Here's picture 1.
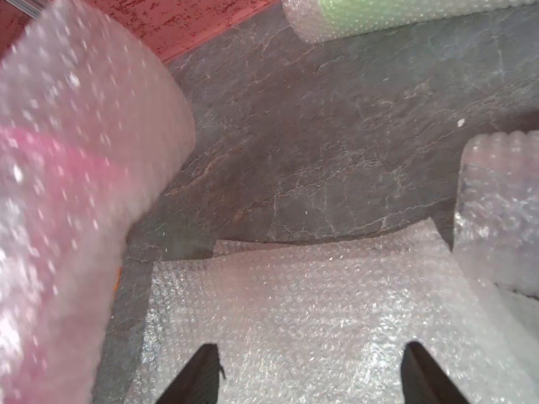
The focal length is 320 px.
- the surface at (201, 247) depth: 0.444m.
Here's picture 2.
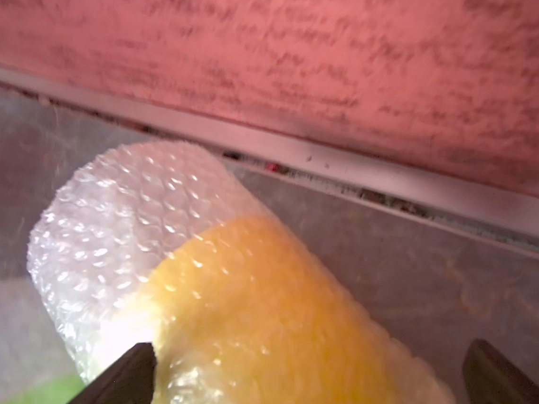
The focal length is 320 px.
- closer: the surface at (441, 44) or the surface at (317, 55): The surface at (441, 44).
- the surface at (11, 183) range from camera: 0.328m.
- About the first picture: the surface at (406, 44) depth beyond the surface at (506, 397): 0.131m.
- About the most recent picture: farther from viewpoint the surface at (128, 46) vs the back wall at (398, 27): The surface at (128, 46).
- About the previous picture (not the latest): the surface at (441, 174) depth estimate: 0.261m.
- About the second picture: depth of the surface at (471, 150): 0.143m.
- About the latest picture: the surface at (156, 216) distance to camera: 0.126m.
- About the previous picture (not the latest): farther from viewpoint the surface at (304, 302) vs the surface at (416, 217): The surface at (304, 302).
